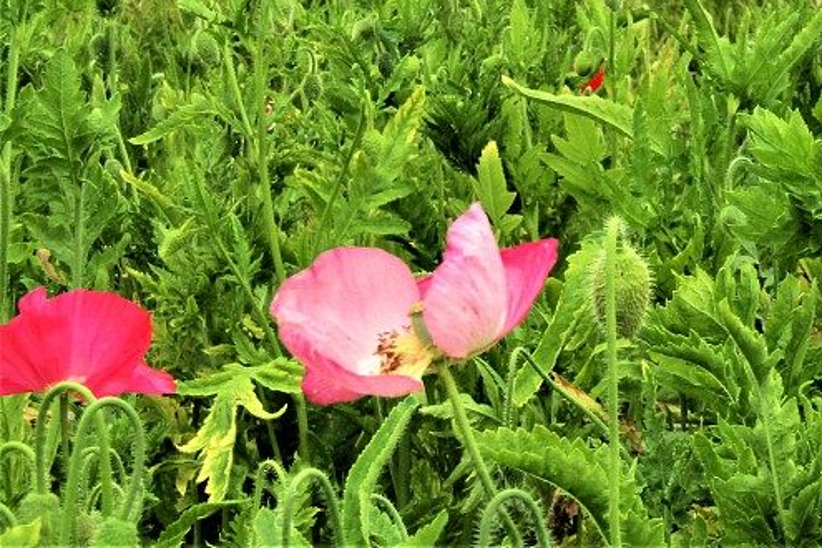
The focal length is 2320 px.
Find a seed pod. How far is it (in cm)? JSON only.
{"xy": [625, 288], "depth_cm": 58.0}
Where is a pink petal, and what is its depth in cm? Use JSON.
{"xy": [467, 289], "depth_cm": 56.6}
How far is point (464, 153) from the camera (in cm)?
97.7
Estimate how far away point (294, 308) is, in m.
0.59
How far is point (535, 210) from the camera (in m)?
0.96
